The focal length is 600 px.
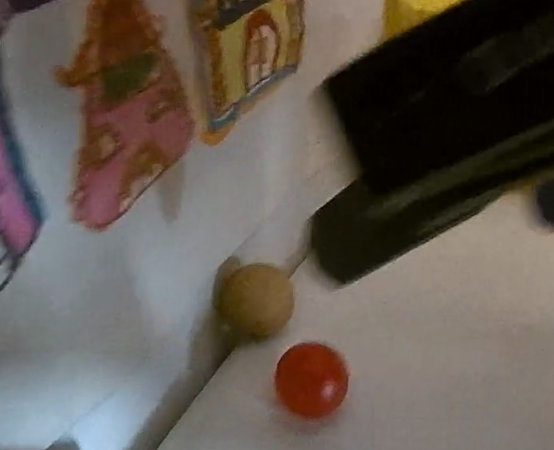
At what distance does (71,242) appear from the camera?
129 millimetres

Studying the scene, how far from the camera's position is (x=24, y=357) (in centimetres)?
11.9

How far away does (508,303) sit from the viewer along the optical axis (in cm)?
23.7

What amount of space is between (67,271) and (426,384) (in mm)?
130

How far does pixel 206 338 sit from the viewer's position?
0.207m

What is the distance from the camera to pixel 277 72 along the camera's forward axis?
0.711 ft

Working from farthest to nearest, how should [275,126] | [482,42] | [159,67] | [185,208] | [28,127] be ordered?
[275,126] > [185,208] > [159,67] > [28,127] > [482,42]

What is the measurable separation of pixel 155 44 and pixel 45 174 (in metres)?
0.047

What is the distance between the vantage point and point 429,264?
0.866 feet

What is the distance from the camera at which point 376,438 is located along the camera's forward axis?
17.9 centimetres

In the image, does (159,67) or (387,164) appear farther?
(159,67)

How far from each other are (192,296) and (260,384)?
0.042 meters

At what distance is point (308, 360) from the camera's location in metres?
0.183

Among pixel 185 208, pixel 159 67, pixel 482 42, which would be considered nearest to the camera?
pixel 482 42

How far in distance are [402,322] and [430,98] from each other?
16.2 centimetres

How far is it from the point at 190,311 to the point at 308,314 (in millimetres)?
64

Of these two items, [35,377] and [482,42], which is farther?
[35,377]

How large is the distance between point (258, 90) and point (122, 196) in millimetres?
80

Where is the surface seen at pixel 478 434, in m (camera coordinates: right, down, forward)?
(0.066, 0.067, 0.177)

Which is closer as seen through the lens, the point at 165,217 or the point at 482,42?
the point at 482,42

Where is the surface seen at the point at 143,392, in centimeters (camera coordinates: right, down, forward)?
(-4.1, 4.9, 17.1)

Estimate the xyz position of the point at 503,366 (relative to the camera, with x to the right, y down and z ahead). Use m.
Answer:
(0.084, 0.051, 0.204)

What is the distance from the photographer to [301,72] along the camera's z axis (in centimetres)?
23.9
